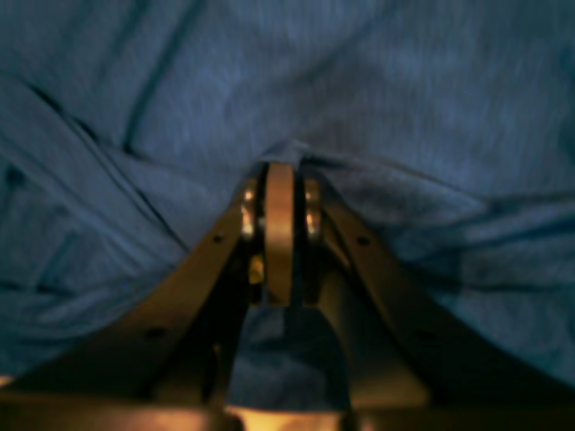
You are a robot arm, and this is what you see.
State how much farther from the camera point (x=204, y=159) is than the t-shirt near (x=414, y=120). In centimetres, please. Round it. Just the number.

4

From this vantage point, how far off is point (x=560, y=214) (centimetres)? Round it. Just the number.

15

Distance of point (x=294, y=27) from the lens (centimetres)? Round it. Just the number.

18

